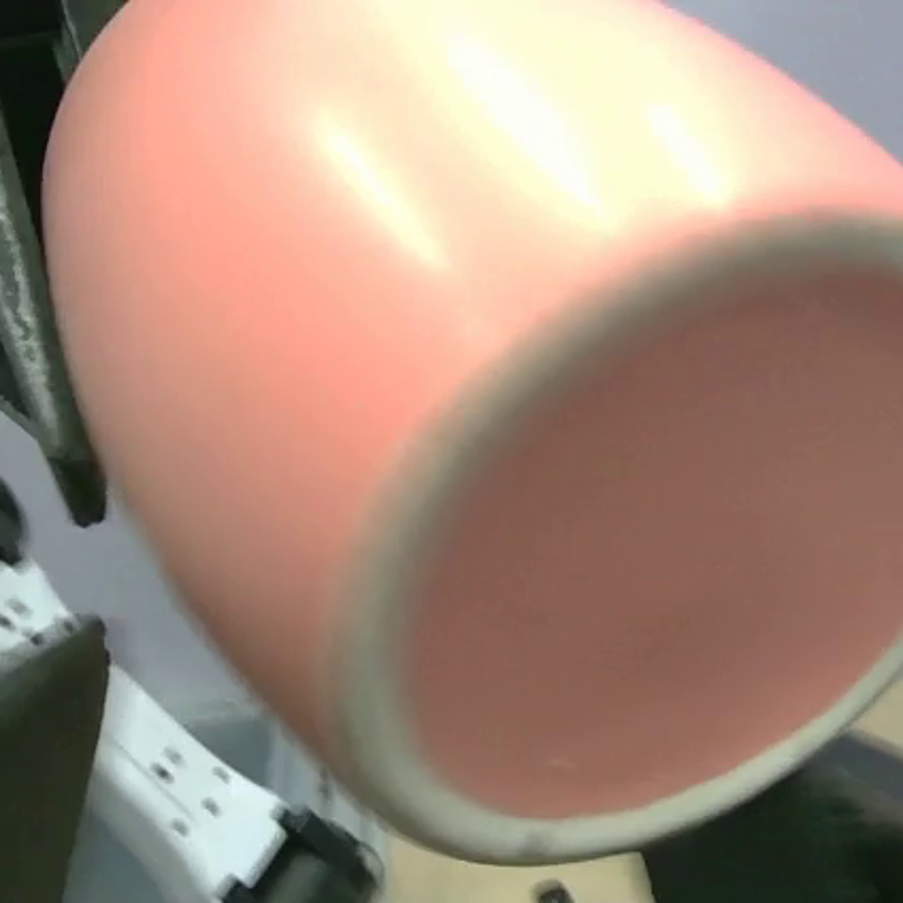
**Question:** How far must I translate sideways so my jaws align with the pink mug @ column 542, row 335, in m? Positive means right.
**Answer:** +0.012

